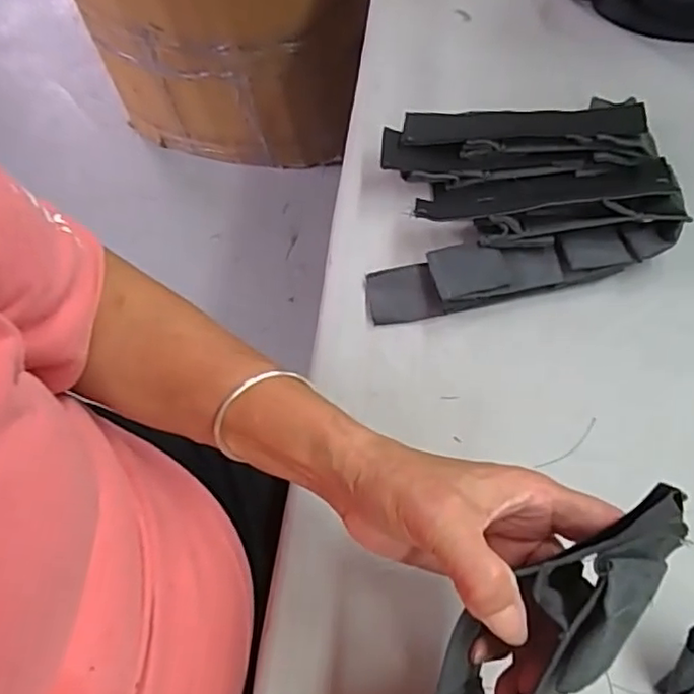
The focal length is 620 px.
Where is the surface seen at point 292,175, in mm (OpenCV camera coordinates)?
(-127, -443, 1675)

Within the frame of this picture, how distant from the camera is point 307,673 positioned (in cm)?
35.2

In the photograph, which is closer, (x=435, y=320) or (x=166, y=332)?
(x=166, y=332)

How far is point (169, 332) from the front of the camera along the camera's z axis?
0.338 m

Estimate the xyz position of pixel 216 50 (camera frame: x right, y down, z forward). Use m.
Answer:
(-0.268, -0.638, 1.427)

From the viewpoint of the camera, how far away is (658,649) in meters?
0.318

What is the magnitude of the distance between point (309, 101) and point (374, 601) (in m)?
1.394

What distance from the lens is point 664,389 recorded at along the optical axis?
39.2cm

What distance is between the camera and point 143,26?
141.7cm

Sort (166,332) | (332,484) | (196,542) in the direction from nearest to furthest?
(332,484) → (166,332) → (196,542)

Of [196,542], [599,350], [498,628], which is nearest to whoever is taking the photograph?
[498,628]

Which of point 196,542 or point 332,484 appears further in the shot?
point 196,542

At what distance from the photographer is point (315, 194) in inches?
63.41

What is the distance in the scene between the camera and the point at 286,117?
1588mm

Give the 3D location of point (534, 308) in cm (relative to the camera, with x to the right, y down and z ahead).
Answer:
(13.8, -2.7, 44.1)

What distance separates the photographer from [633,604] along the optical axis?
218mm

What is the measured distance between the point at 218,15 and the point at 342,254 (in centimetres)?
109.3

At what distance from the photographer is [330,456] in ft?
0.943

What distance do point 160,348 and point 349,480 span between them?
0.125 m

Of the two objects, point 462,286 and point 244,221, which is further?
point 244,221

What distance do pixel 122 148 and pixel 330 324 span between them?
1.668 metres

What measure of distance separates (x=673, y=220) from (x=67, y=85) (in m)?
2.115

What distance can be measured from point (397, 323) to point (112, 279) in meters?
0.190
